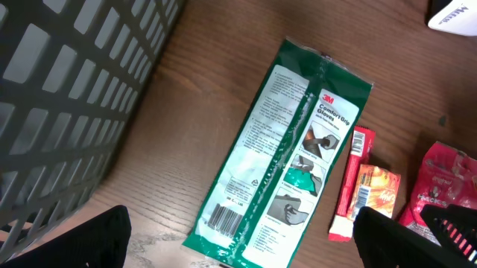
the barcode seen at (226, 219) lateral position vs fingertips (mm) = left by 17
the barcode seen at (226, 219) depth value (mm) = 302
sideways offset of the green packet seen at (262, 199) from fingertips (mm) = right by 29
